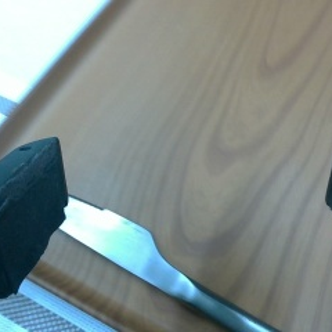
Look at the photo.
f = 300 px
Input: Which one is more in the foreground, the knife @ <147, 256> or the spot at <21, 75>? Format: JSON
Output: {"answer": "knife @ <147, 256>"}
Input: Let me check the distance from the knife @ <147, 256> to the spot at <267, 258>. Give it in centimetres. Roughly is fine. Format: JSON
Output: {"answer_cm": 6}
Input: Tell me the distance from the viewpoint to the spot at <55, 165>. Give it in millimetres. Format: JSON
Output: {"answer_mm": 89}
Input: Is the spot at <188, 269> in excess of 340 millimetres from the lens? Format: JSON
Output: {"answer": false}
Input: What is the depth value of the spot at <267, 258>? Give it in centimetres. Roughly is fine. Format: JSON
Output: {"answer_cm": 15}
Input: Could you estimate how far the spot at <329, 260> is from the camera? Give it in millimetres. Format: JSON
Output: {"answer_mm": 144}
